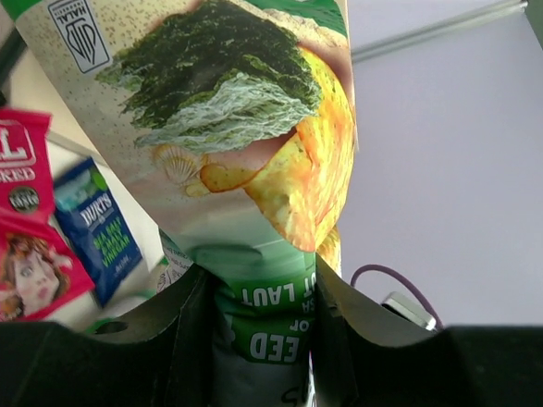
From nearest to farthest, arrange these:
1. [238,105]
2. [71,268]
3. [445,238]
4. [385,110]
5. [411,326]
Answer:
1. [411,326]
2. [238,105]
3. [71,268]
4. [445,238]
5. [385,110]

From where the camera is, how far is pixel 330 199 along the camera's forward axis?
129 millimetres

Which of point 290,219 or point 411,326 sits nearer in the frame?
point 411,326

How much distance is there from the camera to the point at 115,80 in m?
0.095

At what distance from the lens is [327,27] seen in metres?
0.139

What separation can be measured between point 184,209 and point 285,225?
0.029 m

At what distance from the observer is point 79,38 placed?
9.2 centimetres

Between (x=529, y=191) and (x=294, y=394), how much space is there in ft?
2.979

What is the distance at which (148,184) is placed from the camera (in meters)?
0.102

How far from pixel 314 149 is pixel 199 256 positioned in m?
0.049

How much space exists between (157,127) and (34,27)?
4.0cm

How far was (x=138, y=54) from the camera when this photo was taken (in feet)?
0.306

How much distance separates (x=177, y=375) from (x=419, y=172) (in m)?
0.900

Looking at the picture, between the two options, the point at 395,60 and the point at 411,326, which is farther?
the point at 395,60

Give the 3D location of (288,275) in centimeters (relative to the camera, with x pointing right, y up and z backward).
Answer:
(0.5, -2.2, -10.8)

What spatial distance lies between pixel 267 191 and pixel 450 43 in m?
1.021

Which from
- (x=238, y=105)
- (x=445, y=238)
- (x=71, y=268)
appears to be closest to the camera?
(x=238, y=105)

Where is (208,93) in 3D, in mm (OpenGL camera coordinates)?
(-17, 29, -95)

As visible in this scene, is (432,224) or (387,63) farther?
(387,63)

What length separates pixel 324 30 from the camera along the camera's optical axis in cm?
13.7

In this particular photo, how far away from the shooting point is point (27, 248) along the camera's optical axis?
38.6 cm

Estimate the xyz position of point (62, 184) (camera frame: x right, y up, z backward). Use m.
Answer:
(-0.291, 0.026, -0.496)

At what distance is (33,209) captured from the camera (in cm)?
40.6
